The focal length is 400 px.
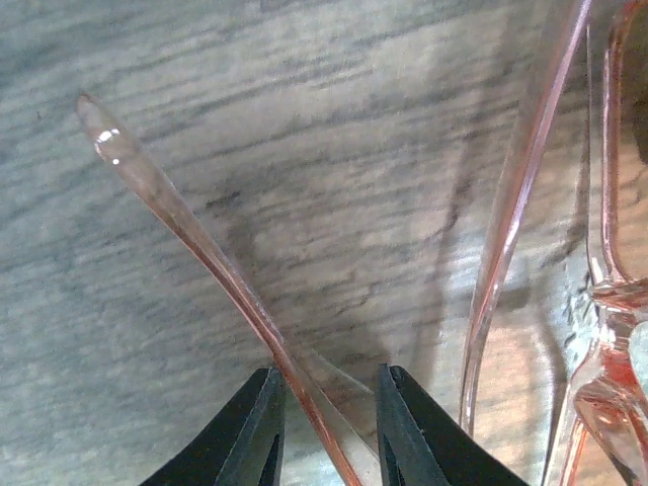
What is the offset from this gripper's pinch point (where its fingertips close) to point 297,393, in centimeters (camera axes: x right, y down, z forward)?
(-0.8, 0.1, 0.2)

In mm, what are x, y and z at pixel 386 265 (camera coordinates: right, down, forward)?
(14, 5, 93)

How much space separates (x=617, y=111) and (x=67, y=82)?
0.404 feet

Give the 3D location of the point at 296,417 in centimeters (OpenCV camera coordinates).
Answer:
(-0.8, 4.3, 9.8)

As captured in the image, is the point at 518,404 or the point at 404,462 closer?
the point at 404,462

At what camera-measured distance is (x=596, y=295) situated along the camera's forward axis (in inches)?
3.76

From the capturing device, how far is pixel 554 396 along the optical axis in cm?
9.9

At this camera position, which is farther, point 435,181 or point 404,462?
point 435,181

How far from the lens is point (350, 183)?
90 mm

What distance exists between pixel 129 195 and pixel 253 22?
47 millimetres

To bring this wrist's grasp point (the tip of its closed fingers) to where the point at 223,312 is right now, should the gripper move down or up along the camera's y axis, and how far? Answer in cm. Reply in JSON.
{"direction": "up", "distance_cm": 1.9}

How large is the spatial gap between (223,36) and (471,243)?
7.2 cm

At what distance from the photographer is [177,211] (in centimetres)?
9.1

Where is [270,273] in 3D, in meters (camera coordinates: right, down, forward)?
(-0.013, 0.006, 0.093)

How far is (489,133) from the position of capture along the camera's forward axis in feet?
0.29

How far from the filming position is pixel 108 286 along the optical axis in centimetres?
9.3

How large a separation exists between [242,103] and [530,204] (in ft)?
0.23

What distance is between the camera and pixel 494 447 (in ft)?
0.33

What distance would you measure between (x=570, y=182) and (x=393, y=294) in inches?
1.91

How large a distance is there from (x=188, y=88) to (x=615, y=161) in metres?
0.10

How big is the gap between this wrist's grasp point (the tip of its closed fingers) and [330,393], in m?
0.003

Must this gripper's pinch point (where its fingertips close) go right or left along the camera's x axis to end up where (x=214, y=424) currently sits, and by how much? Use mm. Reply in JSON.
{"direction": "left", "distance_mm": 19}

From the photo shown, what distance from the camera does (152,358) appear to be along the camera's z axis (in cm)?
9.6

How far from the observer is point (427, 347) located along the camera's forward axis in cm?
9.7
